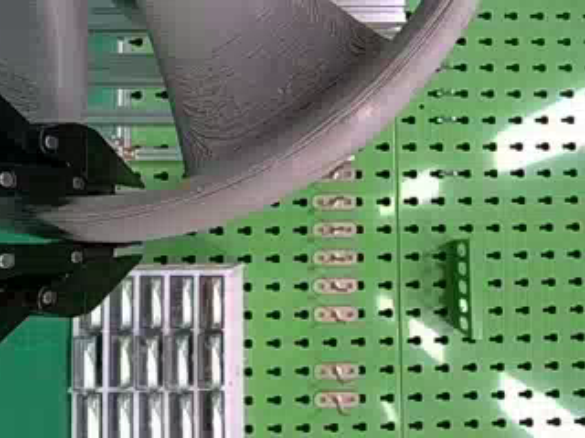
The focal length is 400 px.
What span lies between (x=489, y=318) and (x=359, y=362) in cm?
24.6

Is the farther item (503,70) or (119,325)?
(503,70)

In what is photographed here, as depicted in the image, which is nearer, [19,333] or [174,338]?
[19,333]

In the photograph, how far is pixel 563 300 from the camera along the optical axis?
695 millimetres

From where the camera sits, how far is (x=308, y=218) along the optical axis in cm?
70.3

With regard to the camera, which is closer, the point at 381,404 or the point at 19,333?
the point at 19,333

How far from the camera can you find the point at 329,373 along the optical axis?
2.264 feet

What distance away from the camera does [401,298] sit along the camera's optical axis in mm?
696

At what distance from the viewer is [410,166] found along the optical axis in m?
0.706

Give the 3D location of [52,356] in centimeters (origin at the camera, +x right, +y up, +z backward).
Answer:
(-30.9, -17.8, -50.9)

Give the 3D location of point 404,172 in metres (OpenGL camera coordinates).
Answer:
(0.204, 0.085, -0.714)

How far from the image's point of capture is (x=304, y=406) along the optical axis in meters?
0.687

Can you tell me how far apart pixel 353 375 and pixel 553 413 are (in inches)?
14.38

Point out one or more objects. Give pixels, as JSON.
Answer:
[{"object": "wheel", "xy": [278, 187]}]

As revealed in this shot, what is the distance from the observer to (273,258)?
0.724 m

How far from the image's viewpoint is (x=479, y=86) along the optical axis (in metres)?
0.712

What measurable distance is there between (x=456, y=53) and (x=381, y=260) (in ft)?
1.326

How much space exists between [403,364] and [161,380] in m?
0.405
